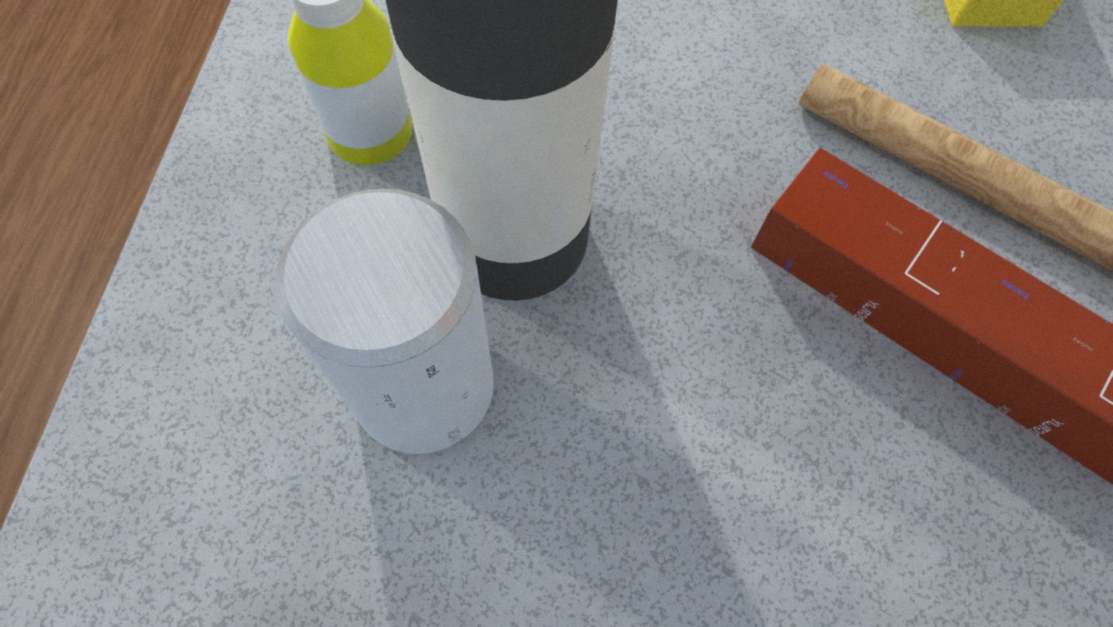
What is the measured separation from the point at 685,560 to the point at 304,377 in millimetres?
194

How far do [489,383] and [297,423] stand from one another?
0.093m

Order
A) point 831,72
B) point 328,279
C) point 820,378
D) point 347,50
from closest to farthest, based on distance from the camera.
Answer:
point 328,279
point 347,50
point 820,378
point 831,72

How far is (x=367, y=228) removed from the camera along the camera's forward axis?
0.836 ft

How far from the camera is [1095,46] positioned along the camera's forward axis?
0.459m

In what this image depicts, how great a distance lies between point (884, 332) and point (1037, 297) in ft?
0.215

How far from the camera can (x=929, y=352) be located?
363 millimetres

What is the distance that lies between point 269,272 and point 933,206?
0.350m

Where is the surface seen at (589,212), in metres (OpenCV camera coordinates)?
(0.015, -0.047, 0.352)

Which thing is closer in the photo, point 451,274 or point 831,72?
point 451,274

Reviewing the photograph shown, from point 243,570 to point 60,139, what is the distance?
4.884ft

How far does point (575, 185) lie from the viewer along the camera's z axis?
308 millimetres

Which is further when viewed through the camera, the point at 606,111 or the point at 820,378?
the point at 606,111

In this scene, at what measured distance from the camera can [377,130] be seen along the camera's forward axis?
0.388 meters

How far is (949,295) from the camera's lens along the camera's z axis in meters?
0.343

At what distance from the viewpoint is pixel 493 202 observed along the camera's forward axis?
298 mm

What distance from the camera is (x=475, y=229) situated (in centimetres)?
32.2

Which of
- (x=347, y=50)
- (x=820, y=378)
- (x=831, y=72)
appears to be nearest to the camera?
(x=347, y=50)

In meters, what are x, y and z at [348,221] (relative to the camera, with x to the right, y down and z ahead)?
(-0.070, -0.031, 0.256)

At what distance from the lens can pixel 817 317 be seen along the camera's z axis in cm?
38.0

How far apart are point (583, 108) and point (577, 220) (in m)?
0.078

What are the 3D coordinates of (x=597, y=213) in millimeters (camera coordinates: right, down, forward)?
(22, -53, 402)
